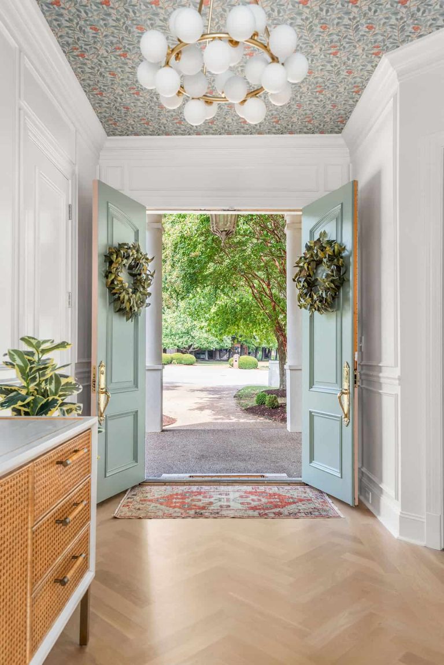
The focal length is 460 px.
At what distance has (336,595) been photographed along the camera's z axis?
227cm

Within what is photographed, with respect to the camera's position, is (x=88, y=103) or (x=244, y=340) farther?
(x=244, y=340)

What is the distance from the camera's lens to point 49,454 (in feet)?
4.91

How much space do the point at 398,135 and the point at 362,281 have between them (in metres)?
1.21

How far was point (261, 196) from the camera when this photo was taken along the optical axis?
4316 mm

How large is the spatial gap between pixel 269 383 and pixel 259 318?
315 cm

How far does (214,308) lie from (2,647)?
8417mm

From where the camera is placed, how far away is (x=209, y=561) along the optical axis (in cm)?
265

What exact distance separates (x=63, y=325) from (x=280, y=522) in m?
2.14

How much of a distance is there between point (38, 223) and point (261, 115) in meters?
1.59

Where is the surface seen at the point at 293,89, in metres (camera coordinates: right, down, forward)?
(0.54, -1.82, 3.45)

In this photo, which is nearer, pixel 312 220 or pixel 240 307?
pixel 312 220

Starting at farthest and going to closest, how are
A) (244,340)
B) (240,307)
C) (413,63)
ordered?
(244,340), (240,307), (413,63)

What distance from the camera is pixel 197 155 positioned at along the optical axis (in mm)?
4301

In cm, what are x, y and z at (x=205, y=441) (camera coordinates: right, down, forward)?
(-22, 148, 626)

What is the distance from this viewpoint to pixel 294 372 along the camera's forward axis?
6508 mm

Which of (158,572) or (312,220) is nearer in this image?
(158,572)

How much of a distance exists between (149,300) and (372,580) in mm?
5400

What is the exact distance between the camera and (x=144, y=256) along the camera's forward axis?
3.99 metres

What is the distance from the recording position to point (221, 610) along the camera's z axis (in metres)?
2.14

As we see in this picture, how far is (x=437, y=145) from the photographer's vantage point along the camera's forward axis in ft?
9.58

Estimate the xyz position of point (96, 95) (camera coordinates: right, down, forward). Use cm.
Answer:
(-96, -182, 355)

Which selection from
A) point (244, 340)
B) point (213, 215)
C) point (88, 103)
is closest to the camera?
point (88, 103)
